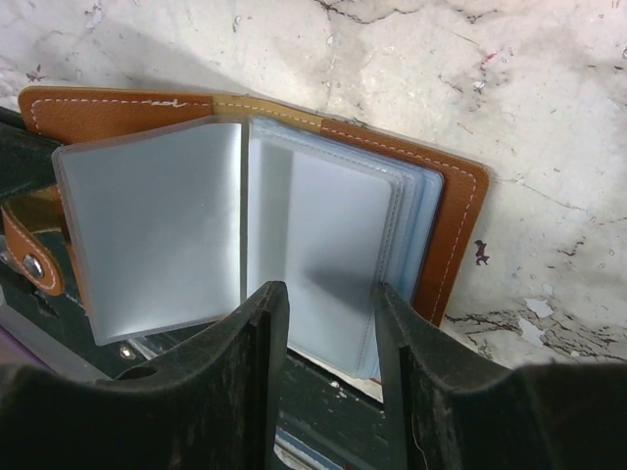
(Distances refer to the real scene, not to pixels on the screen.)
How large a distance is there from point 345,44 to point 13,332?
384 mm

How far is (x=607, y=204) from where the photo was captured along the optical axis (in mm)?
112

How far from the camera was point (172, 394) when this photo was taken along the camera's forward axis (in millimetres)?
56

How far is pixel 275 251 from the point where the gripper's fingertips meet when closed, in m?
0.030

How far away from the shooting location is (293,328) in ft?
0.590

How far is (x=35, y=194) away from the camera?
15.6 centimetres

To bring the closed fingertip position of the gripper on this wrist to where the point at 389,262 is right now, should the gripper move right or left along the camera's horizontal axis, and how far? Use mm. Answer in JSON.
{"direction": "right", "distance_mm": 20}

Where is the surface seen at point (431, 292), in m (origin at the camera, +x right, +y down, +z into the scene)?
(0.042, 0.020, 0.147)

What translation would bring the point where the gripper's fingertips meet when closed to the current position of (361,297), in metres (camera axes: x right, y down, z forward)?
(0.011, 0.003, 0.005)

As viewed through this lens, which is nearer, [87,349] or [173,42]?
[173,42]

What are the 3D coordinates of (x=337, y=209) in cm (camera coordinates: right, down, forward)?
(0.8, -0.9, 14.3)

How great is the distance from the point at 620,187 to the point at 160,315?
0.163 meters

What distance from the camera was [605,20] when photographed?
0.315 feet

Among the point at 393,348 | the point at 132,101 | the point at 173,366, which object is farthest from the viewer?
the point at 132,101

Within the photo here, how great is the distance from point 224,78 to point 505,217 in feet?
0.361

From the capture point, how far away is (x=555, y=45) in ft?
0.338

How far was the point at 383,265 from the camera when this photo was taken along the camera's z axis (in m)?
0.143

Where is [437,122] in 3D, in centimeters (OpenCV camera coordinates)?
(3.8, -3.4, 12.6)

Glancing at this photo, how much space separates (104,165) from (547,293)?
0.147 m

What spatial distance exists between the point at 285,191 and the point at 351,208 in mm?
26

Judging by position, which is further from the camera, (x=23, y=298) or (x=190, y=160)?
(x=23, y=298)

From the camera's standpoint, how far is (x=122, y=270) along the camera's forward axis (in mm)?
156

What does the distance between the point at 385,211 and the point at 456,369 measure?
6.9 centimetres

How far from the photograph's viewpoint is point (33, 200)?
15.6 cm

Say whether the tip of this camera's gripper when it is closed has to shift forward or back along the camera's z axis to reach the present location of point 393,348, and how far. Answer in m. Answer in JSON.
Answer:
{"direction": "back", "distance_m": 0.050}

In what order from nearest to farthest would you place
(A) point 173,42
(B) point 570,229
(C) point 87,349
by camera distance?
(B) point 570,229, (A) point 173,42, (C) point 87,349

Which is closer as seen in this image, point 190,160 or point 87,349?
point 190,160
